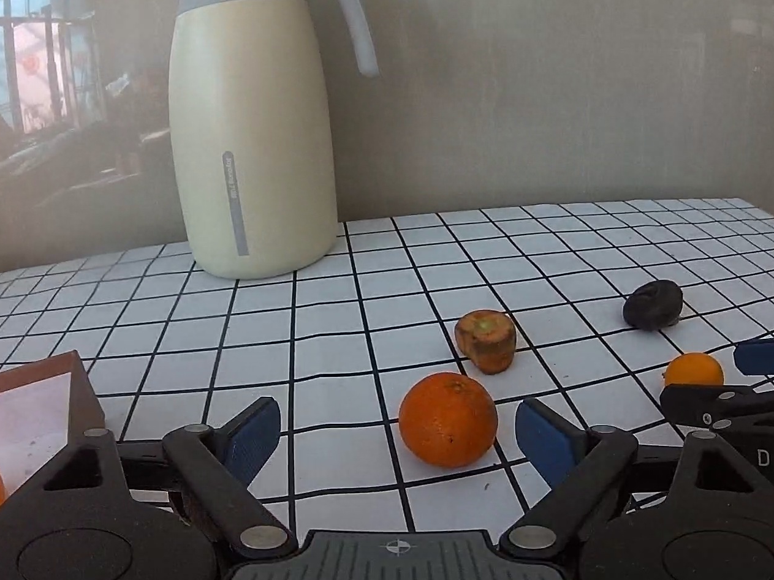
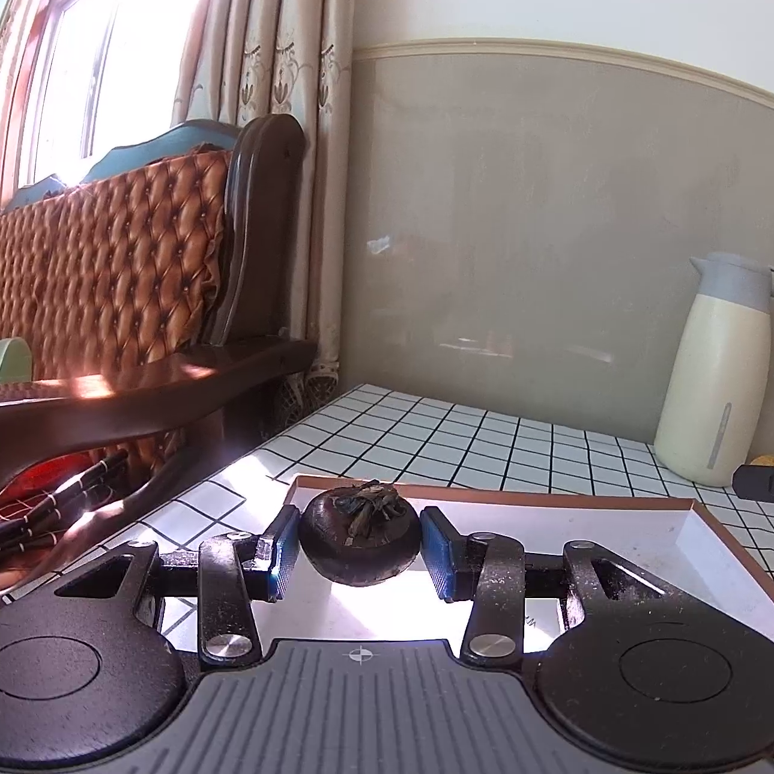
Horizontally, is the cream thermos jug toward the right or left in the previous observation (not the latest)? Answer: Left
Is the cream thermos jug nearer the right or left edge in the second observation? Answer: Right
